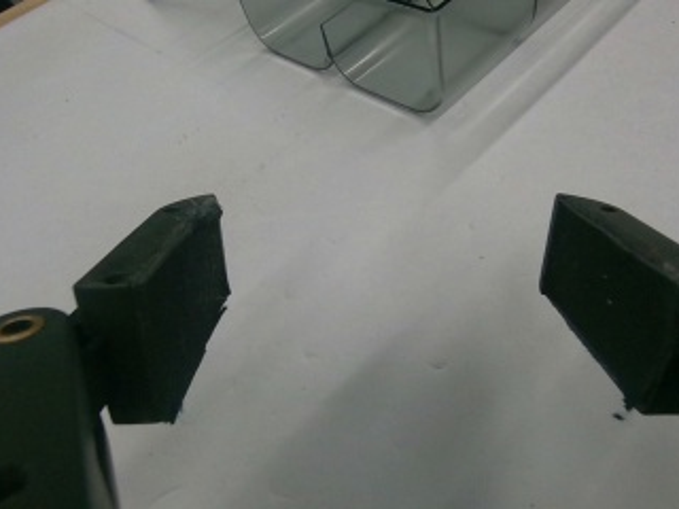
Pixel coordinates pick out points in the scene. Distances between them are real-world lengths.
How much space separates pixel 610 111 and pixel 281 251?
0.128 m

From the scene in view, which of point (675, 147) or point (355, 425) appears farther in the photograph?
point (675, 147)

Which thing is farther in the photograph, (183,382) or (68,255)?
(68,255)

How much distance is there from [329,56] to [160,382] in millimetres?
165

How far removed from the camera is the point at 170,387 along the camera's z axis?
0.082 meters

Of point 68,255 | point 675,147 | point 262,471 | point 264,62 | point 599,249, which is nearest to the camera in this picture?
point 599,249

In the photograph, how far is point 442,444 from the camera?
110 millimetres

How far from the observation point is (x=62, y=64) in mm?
277

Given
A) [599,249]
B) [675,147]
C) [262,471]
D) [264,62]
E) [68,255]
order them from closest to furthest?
[599,249]
[262,471]
[675,147]
[68,255]
[264,62]

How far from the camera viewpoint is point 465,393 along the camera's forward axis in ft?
0.381

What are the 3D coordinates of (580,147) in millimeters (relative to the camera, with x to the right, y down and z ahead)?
(83, -37, 154)

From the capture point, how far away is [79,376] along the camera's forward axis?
63 mm

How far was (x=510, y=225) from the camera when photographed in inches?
5.60

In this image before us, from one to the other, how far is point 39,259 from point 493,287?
167mm

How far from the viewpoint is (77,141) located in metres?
0.224

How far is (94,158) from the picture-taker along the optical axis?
0.213 meters

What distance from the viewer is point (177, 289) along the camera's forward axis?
0.279 ft

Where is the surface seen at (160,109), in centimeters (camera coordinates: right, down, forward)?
(-8.6, -7.0, 22.5)

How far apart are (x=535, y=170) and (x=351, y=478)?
112 millimetres

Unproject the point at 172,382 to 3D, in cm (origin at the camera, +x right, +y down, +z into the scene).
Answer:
(-2.9, 2.3, 8.2)

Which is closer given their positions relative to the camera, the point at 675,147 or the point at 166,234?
the point at 166,234

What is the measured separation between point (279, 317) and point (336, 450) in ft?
0.144

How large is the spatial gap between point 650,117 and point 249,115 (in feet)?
0.517
